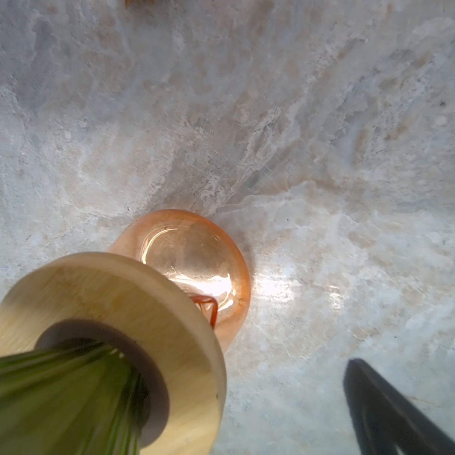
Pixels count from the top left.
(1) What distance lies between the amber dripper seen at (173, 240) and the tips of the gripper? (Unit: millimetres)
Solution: 112 millimetres
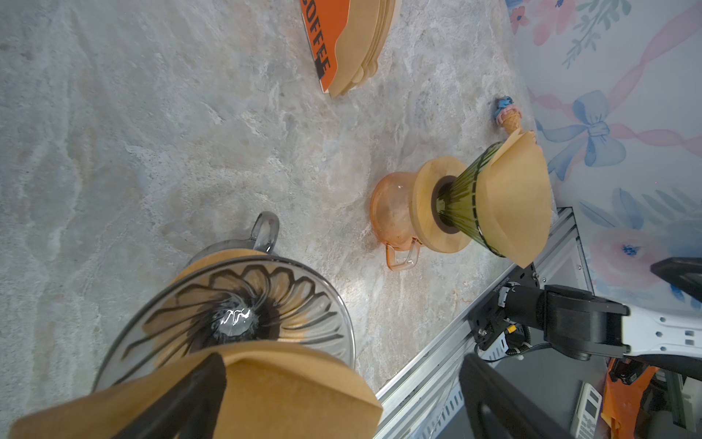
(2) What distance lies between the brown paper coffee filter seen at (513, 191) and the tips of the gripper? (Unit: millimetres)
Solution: 230 millimetres
